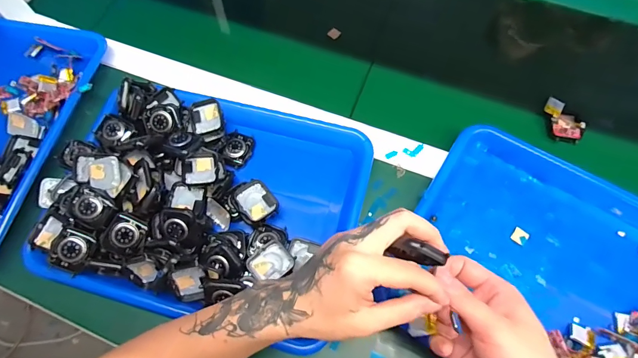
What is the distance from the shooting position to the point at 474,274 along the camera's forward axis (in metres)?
0.305

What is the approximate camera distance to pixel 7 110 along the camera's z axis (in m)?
0.449

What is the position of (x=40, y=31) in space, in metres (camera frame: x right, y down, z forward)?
(-0.390, -0.206, 0.491)

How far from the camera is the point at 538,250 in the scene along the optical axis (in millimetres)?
390

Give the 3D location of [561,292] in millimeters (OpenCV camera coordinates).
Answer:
(247, 117, 376)

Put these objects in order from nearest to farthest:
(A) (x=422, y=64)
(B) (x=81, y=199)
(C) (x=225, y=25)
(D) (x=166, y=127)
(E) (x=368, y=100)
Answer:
1. (B) (x=81, y=199)
2. (D) (x=166, y=127)
3. (E) (x=368, y=100)
4. (A) (x=422, y=64)
5. (C) (x=225, y=25)

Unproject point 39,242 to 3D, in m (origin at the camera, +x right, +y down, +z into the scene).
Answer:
(-0.293, 0.067, 0.362)

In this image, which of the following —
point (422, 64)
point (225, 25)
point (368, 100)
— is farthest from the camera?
point (225, 25)

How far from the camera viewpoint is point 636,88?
502 millimetres

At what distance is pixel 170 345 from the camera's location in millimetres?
284

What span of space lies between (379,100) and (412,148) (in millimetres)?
128

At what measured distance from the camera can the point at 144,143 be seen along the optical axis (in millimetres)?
379

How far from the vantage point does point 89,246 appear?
0.351 m

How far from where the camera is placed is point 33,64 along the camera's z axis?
19.19 inches

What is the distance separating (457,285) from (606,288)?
0.698 ft

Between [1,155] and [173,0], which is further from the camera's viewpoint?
[173,0]

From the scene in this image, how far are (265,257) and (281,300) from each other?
9.7cm

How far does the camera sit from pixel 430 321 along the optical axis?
0.919 ft

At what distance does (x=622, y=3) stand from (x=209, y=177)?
0.679 metres

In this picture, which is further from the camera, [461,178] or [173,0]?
[173,0]

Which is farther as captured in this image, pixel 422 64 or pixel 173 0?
pixel 173 0

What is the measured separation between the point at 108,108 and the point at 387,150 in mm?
343

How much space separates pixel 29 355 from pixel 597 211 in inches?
53.15
